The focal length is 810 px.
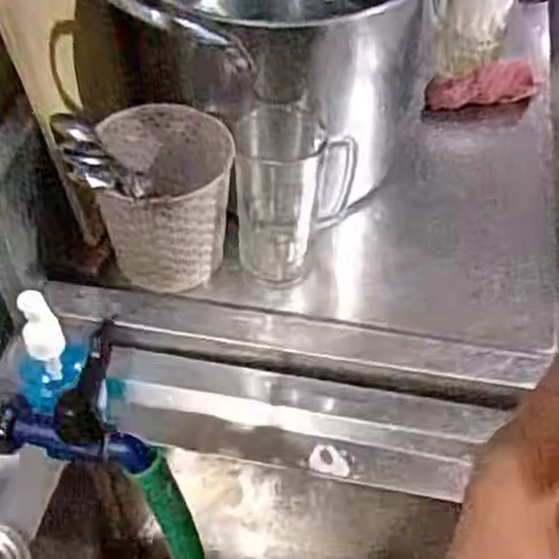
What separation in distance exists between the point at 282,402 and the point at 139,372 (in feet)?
0.468

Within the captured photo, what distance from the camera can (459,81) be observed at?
1.052 m

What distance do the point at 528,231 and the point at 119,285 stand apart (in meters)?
0.499

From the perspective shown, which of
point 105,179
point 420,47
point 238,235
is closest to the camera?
point 105,179

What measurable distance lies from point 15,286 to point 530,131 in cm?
67.9

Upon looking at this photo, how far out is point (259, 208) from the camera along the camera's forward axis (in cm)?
86.8

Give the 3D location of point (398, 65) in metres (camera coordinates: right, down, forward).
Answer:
(0.153, -0.274, 1.086)

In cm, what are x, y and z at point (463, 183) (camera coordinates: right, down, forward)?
(21.5, -11.0, 96.6)

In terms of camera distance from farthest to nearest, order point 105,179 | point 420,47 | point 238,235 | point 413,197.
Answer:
point 420,47
point 413,197
point 238,235
point 105,179

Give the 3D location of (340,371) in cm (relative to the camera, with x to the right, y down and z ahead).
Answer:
(6.0, 9.1, 78.5)

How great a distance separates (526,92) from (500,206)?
0.197 meters

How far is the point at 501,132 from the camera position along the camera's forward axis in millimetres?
1032

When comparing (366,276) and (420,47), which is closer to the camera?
(366,276)

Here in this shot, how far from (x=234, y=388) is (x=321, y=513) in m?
0.151

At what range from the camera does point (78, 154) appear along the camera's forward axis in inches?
29.46

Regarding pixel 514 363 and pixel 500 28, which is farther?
pixel 500 28

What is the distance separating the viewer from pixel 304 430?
76.5 cm

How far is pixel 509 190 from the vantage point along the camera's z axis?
1006mm

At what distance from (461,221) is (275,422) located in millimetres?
358

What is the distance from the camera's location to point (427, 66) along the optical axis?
1.100m

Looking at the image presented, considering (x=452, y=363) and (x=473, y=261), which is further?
(x=473, y=261)

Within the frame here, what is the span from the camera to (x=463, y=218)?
96.7 cm

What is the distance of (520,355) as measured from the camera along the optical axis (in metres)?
0.785
